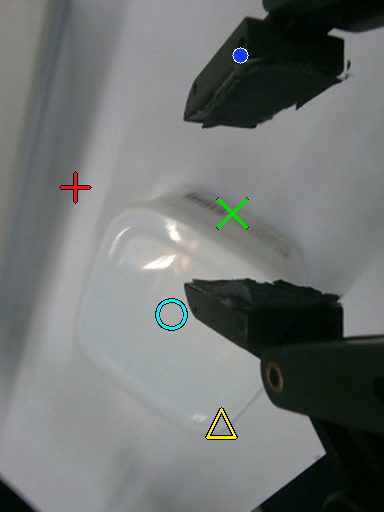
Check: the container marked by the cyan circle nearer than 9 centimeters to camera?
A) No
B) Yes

A

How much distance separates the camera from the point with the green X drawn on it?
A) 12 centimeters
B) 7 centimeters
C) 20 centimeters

C

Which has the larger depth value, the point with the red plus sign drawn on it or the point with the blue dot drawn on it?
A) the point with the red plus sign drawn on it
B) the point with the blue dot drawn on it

A

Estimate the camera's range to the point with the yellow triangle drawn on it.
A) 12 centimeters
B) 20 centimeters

B

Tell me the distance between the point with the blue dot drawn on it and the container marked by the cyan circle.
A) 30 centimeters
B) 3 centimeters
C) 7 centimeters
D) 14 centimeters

D

